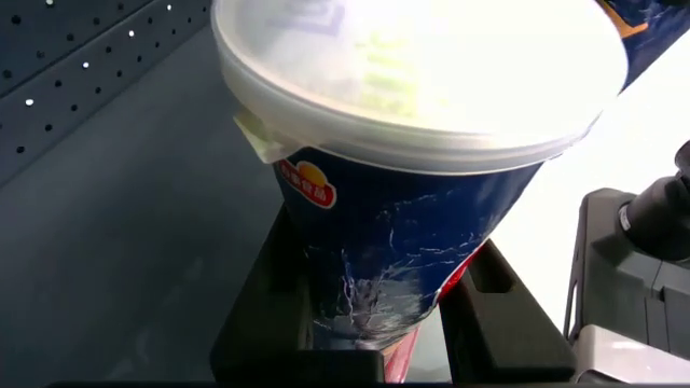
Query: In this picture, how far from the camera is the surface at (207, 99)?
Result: Roughly 0.324 m from the viewpoint.
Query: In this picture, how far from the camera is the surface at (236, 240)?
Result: Roughly 0.249 m from the viewpoint.
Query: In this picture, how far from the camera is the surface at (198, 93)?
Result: Roughly 0.327 m from the viewpoint.
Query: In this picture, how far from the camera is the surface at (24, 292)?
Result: Roughly 0.216 m from the viewpoint.
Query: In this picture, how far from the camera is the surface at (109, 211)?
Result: Roughly 0.250 m from the viewpoint.
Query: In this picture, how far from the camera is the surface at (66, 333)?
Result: Roughly 0.207 m from the viewpoint.
